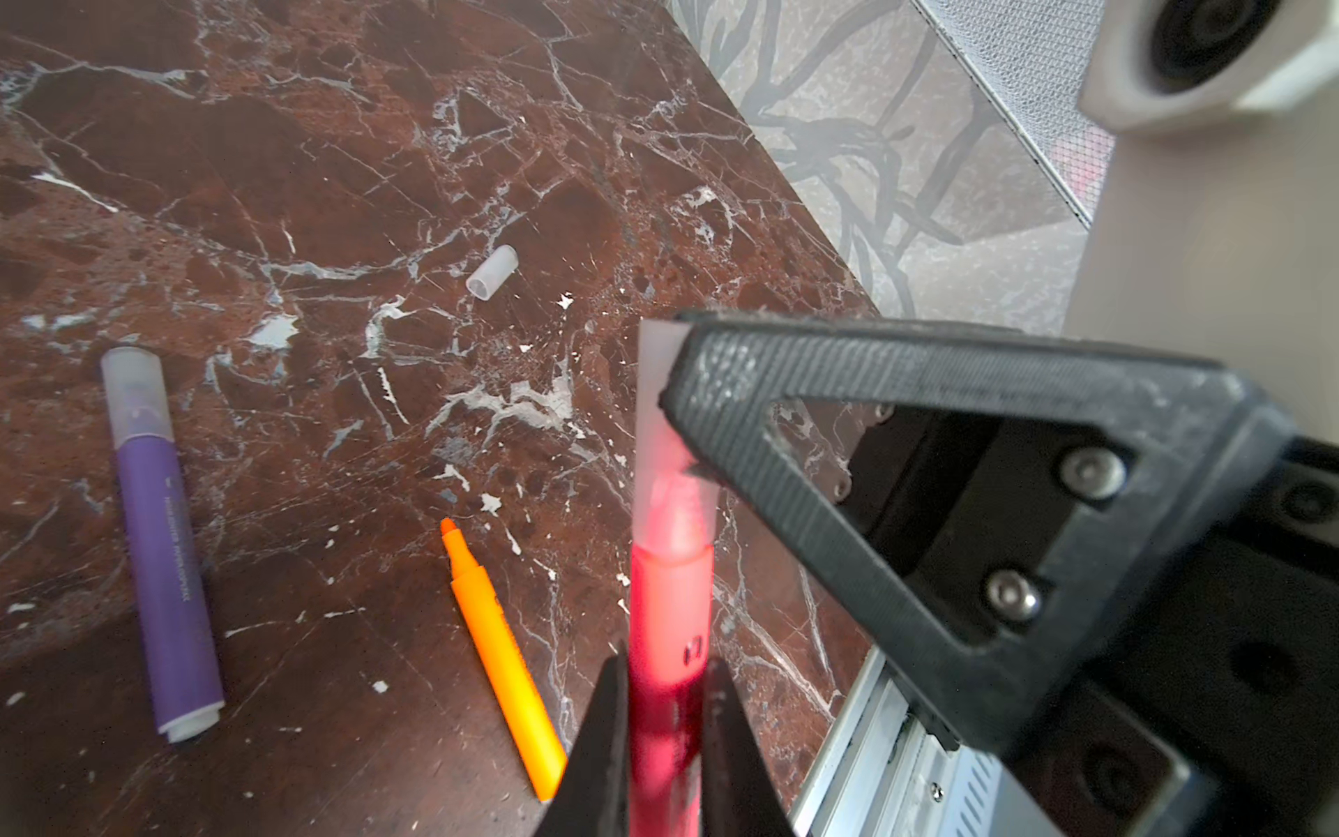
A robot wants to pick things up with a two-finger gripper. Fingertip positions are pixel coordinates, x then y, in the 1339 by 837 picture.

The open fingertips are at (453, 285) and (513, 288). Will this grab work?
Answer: No

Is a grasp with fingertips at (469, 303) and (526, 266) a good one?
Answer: Yes

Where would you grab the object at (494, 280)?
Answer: [[467, 257], [517, 296]]

